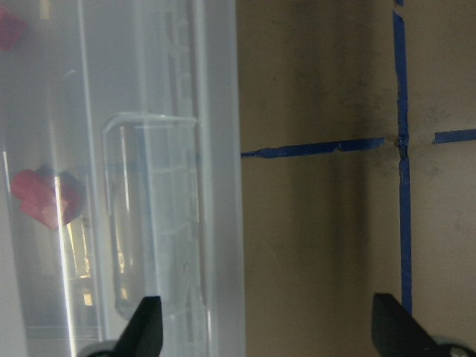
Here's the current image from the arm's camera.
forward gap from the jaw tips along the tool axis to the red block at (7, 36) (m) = 0.157
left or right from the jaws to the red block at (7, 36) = left
